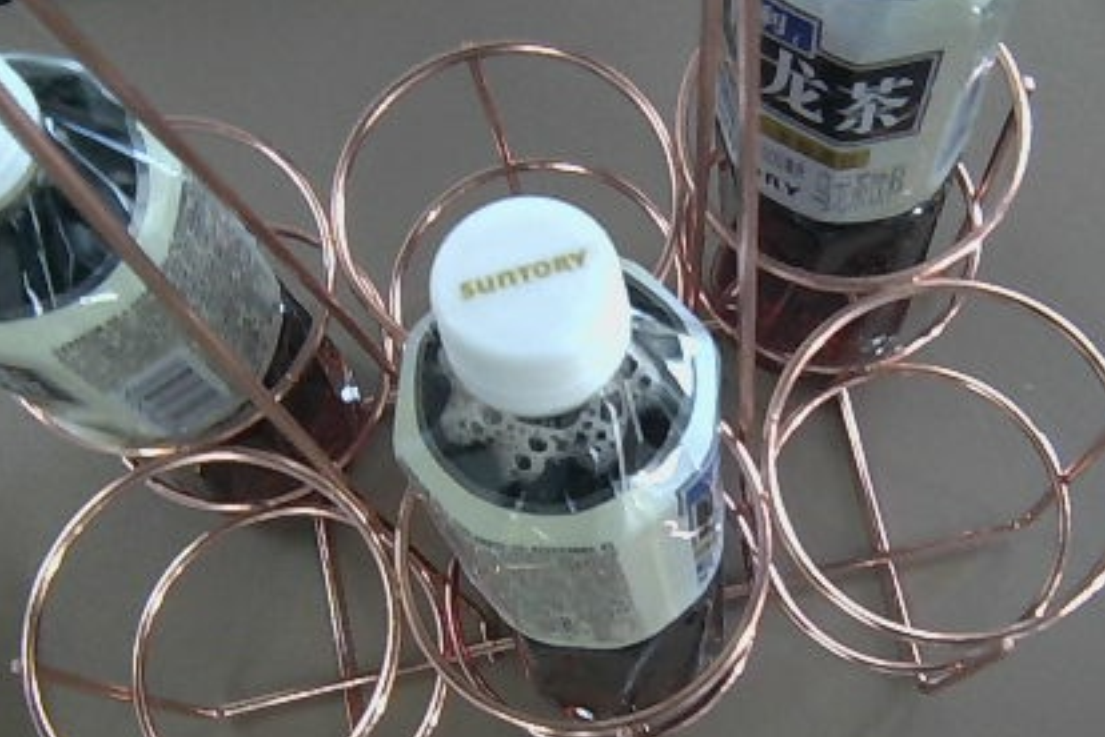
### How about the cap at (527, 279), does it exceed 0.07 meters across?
Nope

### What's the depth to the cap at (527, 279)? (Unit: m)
0.196 meters

